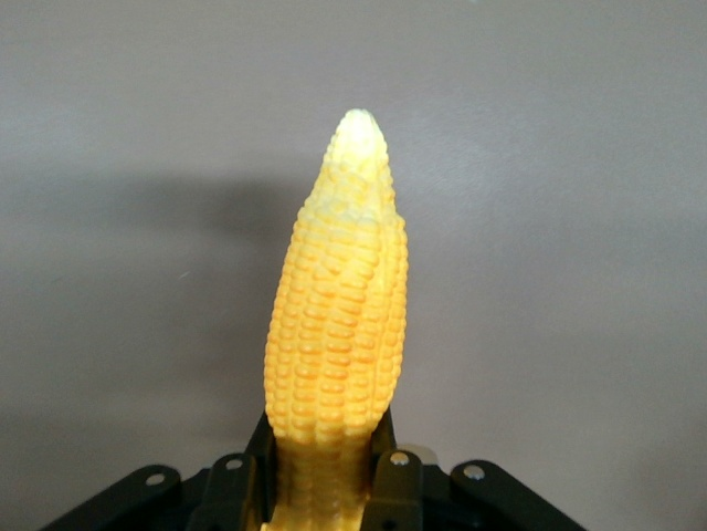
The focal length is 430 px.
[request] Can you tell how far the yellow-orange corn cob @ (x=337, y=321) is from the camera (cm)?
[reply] 12.5 centimetres
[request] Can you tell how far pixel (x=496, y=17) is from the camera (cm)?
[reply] 24.1 centimetres
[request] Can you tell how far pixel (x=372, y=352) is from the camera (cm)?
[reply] 12.8 centimetres
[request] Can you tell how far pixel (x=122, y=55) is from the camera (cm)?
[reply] 24.0 centimetres
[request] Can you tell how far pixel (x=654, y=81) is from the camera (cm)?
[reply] 24.9 centimetres
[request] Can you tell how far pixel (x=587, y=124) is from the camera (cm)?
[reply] 25.3 centimetres
